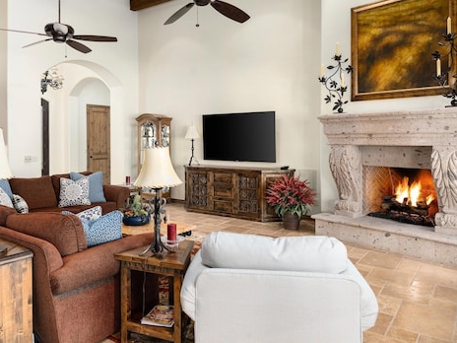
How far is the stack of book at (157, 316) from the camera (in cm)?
249.3
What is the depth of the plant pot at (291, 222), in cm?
559.0
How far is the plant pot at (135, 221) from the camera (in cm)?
412.5
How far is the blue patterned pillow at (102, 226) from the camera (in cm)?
260.7
